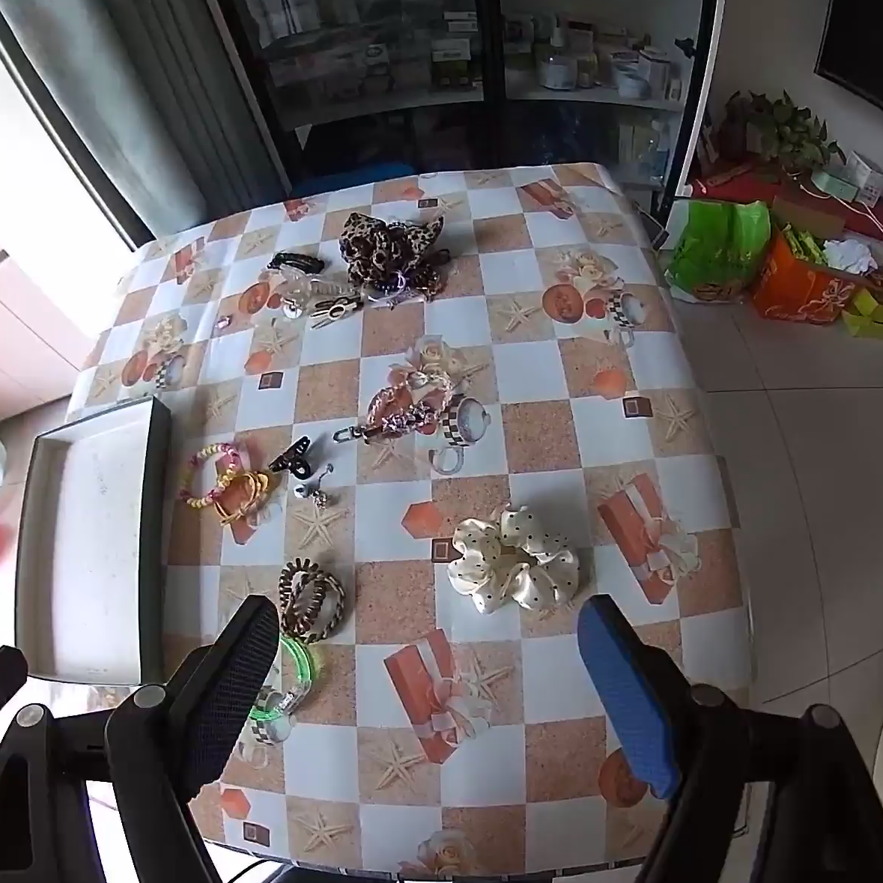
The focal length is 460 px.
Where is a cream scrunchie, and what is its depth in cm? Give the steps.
Location: (495, 574)
Endpoints: (510, 508), (515, 600)
Size in pixels = √((515 - 510)² + (600 - 508)²) = 92 px
Actual size ≈ 6.8 cm
Depth = focal length · actual size / size in pixels = 460 · 6.8 / 92 = 34.0 cm
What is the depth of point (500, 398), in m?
0.403
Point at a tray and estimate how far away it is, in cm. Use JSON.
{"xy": [87, 580], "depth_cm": 38.5}
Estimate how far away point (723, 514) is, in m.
0.331
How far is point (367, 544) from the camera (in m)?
0.372
